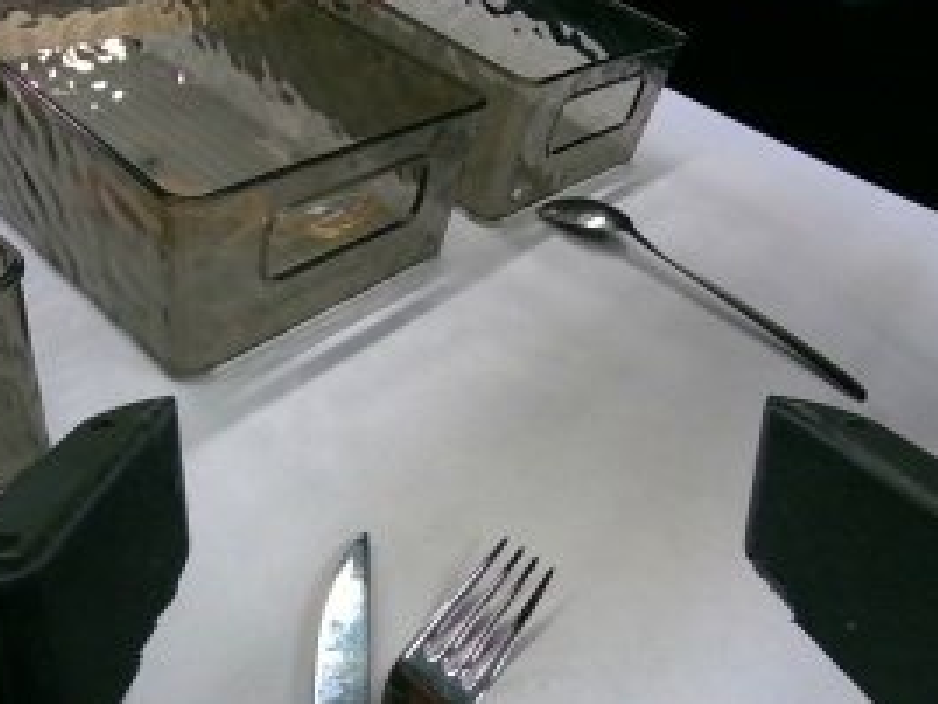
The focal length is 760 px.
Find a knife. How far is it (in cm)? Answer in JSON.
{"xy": [341, 688], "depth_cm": 20.3}
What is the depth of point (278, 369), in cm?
28.7
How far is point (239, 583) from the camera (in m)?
0.221
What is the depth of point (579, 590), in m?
0.242
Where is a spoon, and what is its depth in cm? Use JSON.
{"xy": [586, 218], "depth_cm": 39.6}
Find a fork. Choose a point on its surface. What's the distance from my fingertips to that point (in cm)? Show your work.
Where the fingertips would meet: at (473, 436), depth ≈ 11.4 cm
Fork: at (453, 660), depth ≈ 21.6 cm
Ahead = object depth - fingertip depth = 21.6 - 11.4 = 10.2 cm
Right of the fingertips ≈ 0.3 cm
Down from the fingertips ≈ 7.1 cm
Straight-line distance = √(ahead² + right² + down²) = √(10.2² + 0.3² + 7.1²) = 12.4 cm
